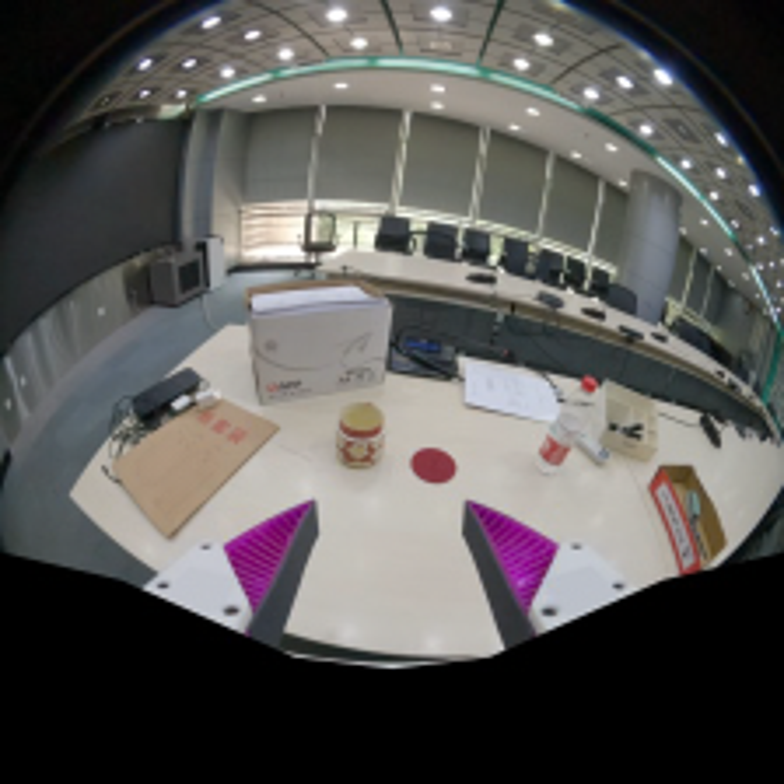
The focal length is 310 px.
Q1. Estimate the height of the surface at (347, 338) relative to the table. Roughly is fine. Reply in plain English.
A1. The surface at (347, 338) is 150 millimeters above the table.

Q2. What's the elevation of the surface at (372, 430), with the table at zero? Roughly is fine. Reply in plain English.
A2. Relative to the table, the height of the surface at (372, 430) is 91 millimeters.

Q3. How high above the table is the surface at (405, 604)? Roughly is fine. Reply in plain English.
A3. Relative to the table, the height of the surface at (405, 604) is 0 millimeters.

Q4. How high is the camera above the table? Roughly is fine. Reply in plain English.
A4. The lens's height over the table is 439 millimeters.

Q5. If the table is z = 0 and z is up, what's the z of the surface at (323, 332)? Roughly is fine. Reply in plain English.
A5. Measured up from the table, the surface at (323, 332) is at 171 millimeters.

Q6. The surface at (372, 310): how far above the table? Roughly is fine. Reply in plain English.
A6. The surface at (372, 310) is 211 millimeters above the table.

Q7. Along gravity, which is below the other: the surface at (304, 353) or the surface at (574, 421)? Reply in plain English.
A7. The one that's lower is the surface at (304, 353).

